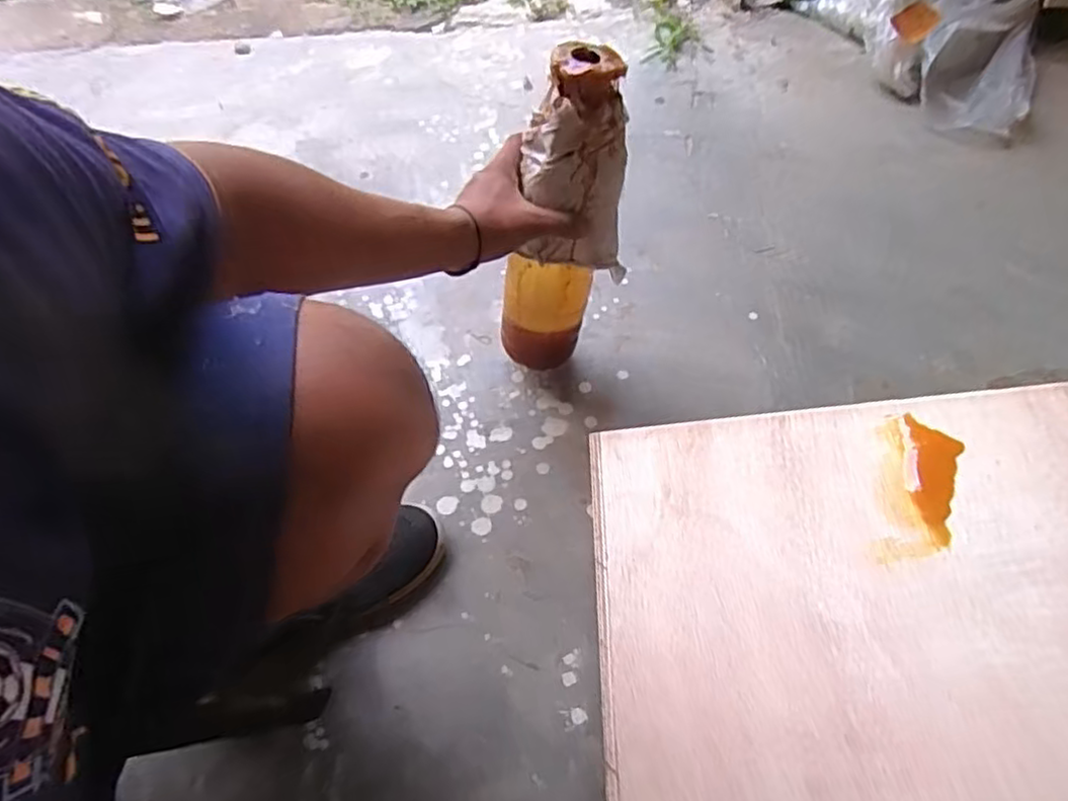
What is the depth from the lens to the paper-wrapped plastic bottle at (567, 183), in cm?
64.1
